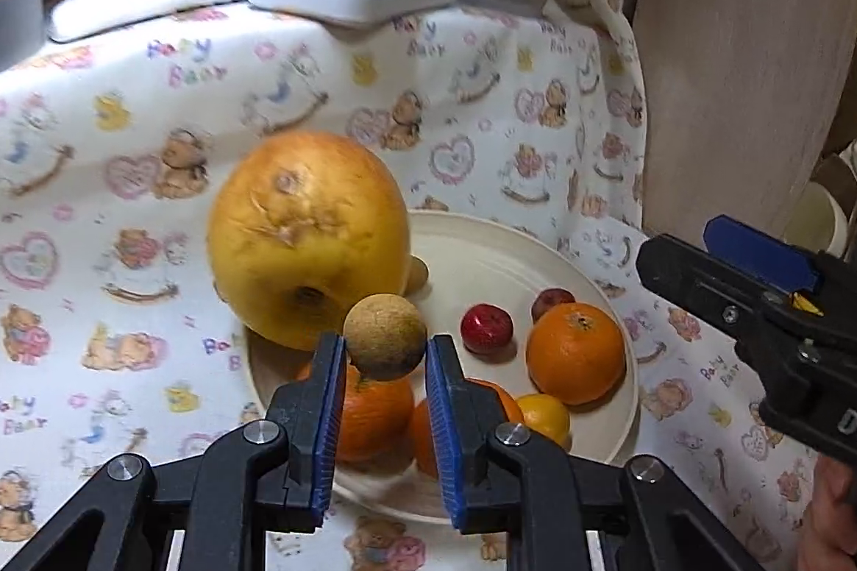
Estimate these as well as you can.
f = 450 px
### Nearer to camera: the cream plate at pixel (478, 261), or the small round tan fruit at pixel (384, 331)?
small round tan fruit

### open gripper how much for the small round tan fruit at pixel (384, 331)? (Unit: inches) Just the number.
0.9

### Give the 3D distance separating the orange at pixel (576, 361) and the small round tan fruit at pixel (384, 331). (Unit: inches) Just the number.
4.5

